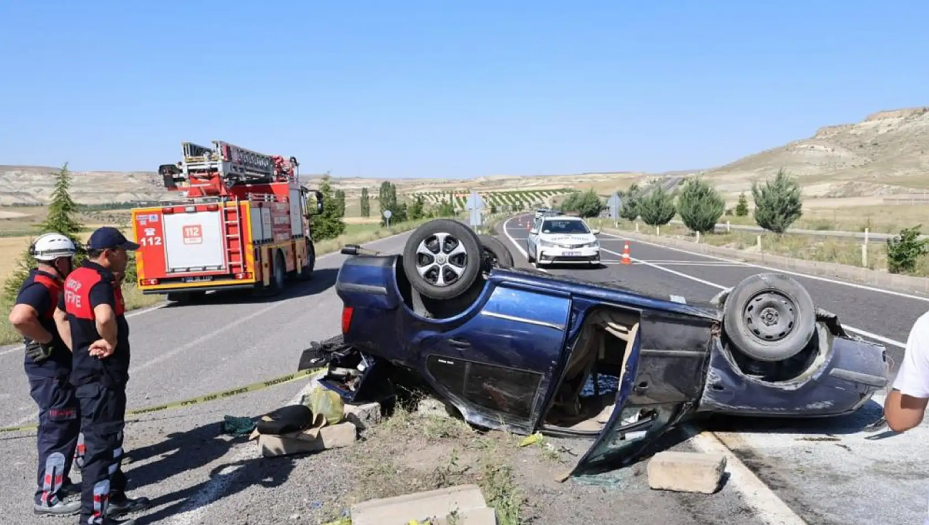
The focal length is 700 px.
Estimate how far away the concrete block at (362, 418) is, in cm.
545.7
